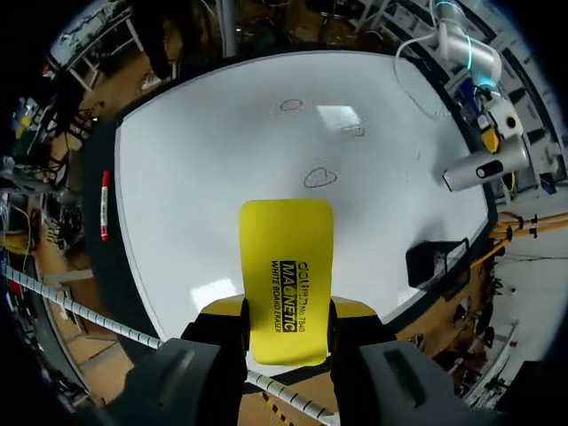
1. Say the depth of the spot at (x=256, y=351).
88 millimetres
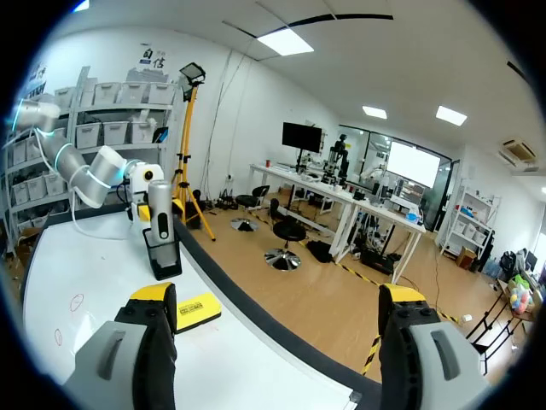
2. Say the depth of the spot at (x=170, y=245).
324 millimetres
